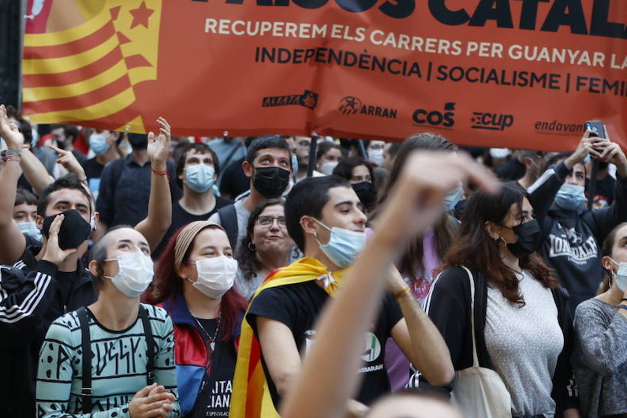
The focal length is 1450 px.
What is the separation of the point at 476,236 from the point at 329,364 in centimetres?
312

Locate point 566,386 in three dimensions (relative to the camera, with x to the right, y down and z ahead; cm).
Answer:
(98, 69, 567)

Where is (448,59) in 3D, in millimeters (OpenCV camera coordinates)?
(658, -730, 7083)

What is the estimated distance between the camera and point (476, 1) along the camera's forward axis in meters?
7.10

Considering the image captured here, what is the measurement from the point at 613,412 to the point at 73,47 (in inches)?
119

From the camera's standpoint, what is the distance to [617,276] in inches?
228

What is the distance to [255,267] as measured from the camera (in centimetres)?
613

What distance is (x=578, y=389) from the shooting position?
5.66 meters

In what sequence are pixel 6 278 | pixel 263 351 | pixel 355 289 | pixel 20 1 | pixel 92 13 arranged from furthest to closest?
pixel 20 1, pixel 92 13, pixel 6 278, pixel 263 351, pixel 355 289

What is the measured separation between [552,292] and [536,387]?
15.7 inches

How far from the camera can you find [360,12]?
7071 millimetres

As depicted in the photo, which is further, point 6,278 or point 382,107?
point 382,107

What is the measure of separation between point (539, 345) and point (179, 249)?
145cm

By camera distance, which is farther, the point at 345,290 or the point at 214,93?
the point at 214,93

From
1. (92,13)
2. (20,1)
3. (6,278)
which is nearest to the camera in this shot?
(6,278)

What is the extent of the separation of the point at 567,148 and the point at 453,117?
580 millimetres

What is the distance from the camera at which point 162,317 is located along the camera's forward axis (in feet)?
16.9

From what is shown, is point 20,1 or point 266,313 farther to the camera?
point 20,1

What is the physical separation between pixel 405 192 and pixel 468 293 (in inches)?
124

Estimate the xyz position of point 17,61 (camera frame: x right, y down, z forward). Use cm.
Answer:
(-448, -224, 2175)

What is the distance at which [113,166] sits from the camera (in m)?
10.1

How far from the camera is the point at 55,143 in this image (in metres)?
14.0

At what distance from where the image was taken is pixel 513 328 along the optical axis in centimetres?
513
